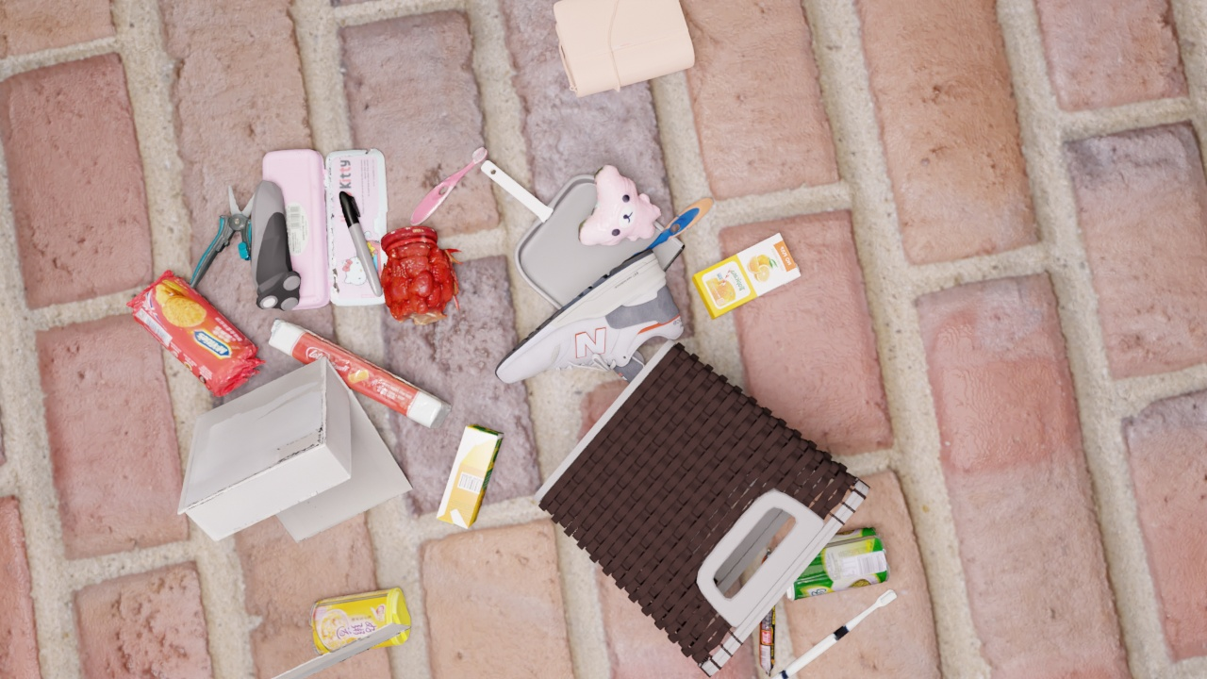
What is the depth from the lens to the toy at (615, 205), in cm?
104.7
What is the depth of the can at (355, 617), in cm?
104.7
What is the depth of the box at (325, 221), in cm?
108.6
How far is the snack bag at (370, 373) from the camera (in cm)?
105.6
